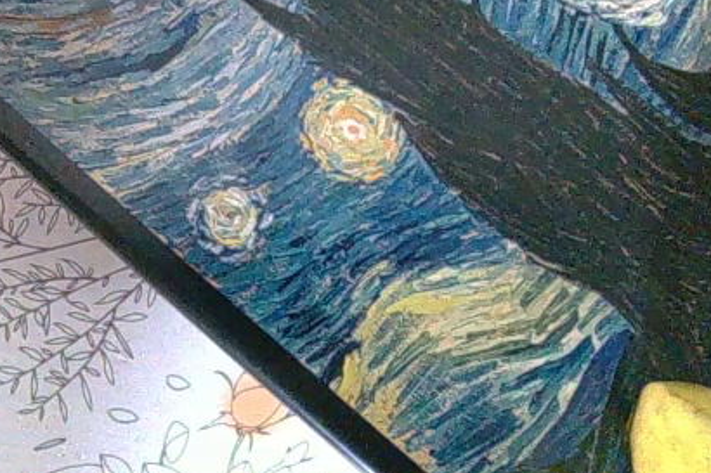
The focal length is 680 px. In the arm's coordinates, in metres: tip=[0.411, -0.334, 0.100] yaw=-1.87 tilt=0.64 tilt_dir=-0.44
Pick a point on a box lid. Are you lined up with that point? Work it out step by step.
Box lid: at (411, 77)
Where the gripper would land, going straight down: (291, 428)
Gap right in the image ≈ 0.018 m
Gap up in the image ≈ 0.050 m
Image right, in the arm's axes = (cos(yaw), sin(yaw)) = (cos(-1.87), sin(-1.87)) = (-0.295, -0.956)
Image up, in the arm's axes = (-sin(yaw), cos(yaw)) = (0.956, -0.295)
Move = gap right · image right + gap up · image up = 0.018 · (-0.295, -0.956) + 0.050 · (0.956, -0.295) = (0.042, -0.032) m
New position = tip + move = (0.411, -0.334) + (0.042, -0.032) = (0.453, -0.366) m
Length of the move = √(0.042² + (-0.032)²) = 0.053 m
Lined up (within 0.02 m)? 0.053 ≥ 0.02, so no
